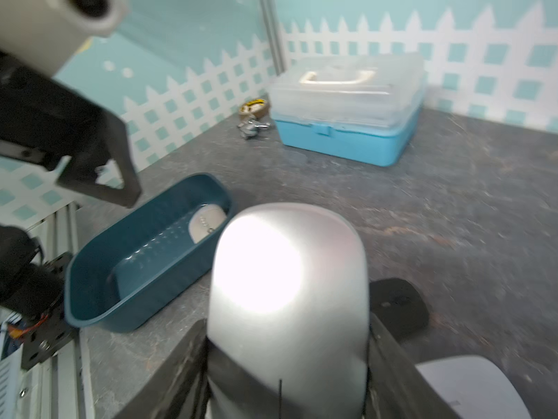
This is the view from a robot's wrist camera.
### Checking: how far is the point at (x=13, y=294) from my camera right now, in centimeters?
~34cm

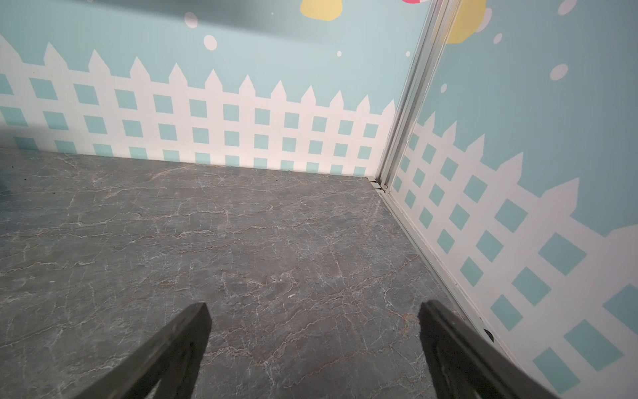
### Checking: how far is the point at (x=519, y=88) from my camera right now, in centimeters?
~28cm

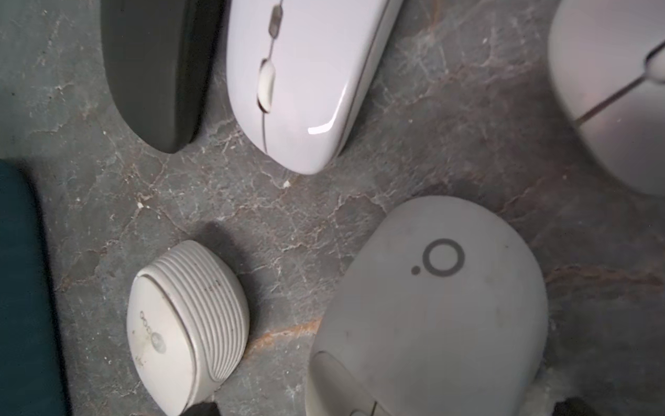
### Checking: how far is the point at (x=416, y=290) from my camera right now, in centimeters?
~9cm

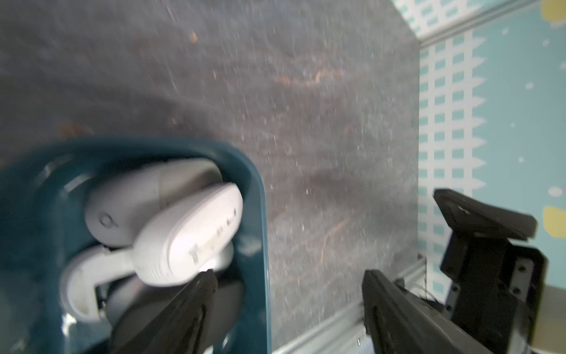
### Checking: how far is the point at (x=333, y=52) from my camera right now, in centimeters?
~37cm

